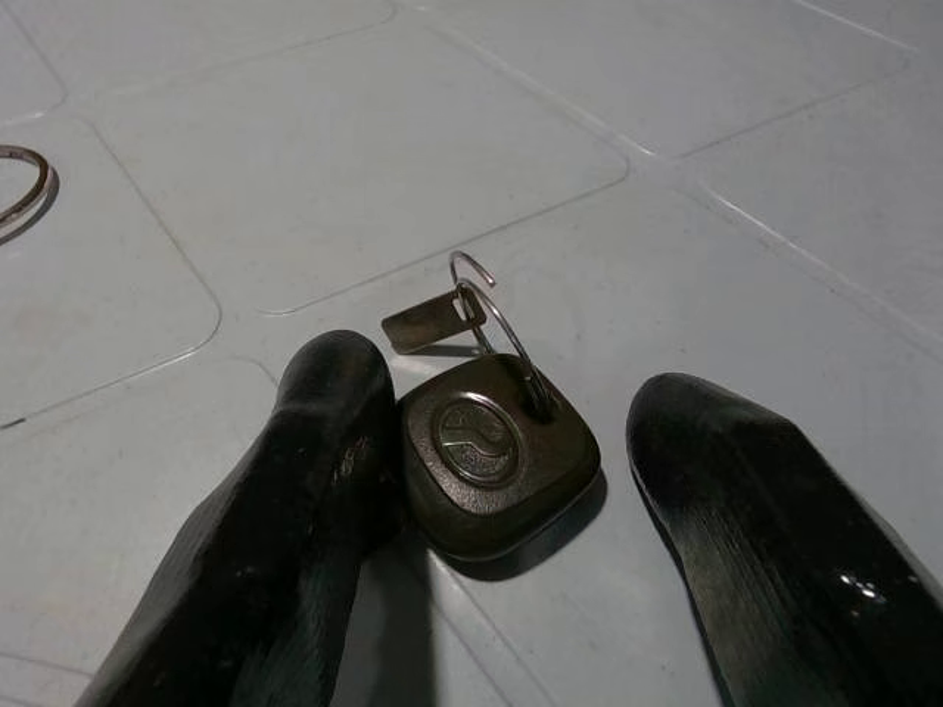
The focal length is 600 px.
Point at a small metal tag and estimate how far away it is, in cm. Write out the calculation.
Position in the image: (433, 320)
Opposite edges: (389, 338), (479, 302)
Apparent size = sqrt((479 - 389)^2 + (338 - 302)^2) = 97 px
Physical size ≈ 2.0 cm
Depth = focal length * physical size / apparent size = 600 * 2.0 / 97 = 12.4 cm
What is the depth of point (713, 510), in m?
0.078
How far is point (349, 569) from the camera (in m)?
0.086
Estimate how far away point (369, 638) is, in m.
0.091
